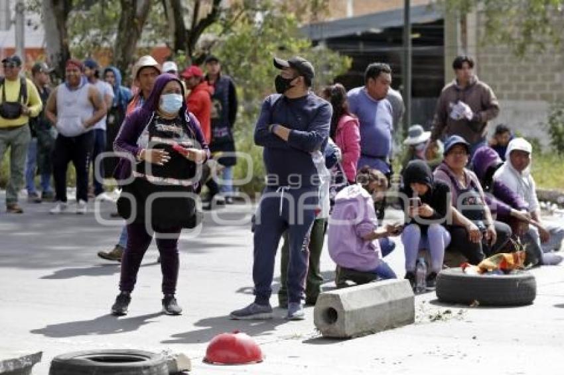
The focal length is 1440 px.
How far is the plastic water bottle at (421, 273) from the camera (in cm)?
1162.5
